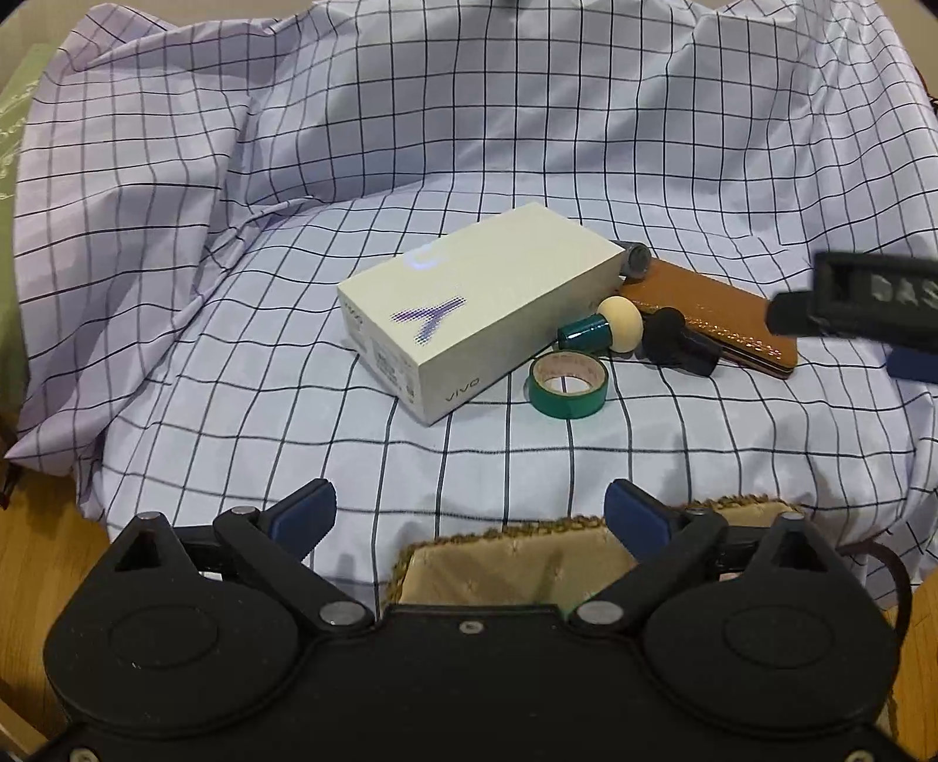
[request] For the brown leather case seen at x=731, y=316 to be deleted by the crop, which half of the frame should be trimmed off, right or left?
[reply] right
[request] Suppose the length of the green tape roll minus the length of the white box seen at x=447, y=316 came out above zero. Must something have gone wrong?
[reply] yes
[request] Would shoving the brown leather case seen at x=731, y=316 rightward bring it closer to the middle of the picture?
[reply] no
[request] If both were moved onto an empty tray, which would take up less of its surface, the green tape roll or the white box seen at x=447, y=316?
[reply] the green tape roll
